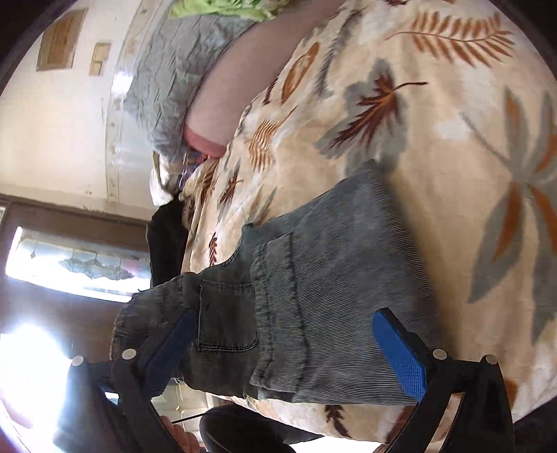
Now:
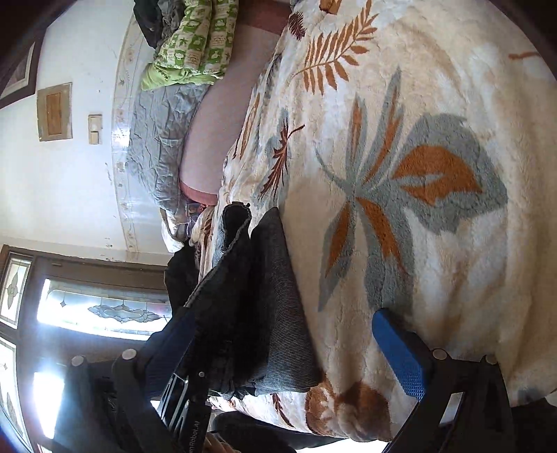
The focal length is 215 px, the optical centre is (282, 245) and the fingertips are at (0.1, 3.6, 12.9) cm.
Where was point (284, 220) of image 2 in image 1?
[397, 177]
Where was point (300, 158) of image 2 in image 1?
[427, 114]
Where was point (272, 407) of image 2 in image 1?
[320, 414]
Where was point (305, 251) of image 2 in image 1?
[445, 222]
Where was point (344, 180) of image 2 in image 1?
[508, 160]
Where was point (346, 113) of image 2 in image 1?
[496, 95]
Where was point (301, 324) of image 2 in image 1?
[431, 315]
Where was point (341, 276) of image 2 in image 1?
[512, 263]
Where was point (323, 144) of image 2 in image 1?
[473, 112]
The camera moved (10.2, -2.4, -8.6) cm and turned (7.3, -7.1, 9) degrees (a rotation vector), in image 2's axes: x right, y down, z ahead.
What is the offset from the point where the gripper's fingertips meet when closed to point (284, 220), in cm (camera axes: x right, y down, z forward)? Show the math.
Match in image 1: (397, 177)
Lens distortion: too large to triangulate
Depth ≈ 22.9 cm
Right of the camera = (x - centre x) × depth / focal length = (284 - 282) × 22.9 / 215 = 0.2 cm
Down from the camera = (y - centre y) × depth / focal length = (220 - 245) × 22.9 / 215 = -2.7 cm
From the fingertips = (right, down, depth) - fingertips = (0.2, -2.7, 22.9) - (0.1, 3.6, 12.9) = (0.1, -6.3, 10.0) cm
If I closed now, would that point be between the fingertips? no
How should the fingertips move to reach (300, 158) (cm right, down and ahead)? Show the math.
Match in image 1: (427, 114)
Lens distortion: too large to triangulate
Depth ≈ 20.7 cm
Right of the camera ≈ 1.9 cm
Down from the camera ≈ -8.9 cm
From the fingertips = (right, down, depth) - fingertips = (1.9, -8.9, 20.7) - (0.1, 3.6, 12.9) = (1.8, -12.5, 7.8) cm
If I closed now, would that point be between the fingertips? no
